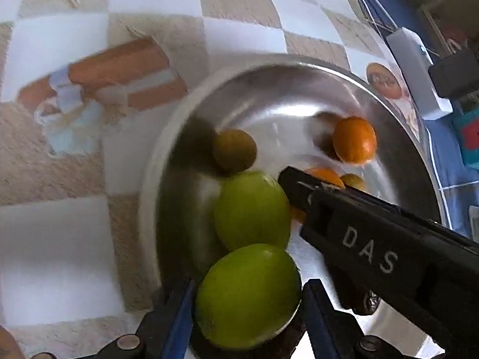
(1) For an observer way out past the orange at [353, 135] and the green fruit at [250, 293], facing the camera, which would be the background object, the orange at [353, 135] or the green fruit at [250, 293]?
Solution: The green fruit
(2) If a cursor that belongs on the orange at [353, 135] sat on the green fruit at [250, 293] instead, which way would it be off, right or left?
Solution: Left
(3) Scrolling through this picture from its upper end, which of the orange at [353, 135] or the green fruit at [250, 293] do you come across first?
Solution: The orange
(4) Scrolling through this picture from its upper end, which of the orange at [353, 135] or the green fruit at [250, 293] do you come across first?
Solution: The orange
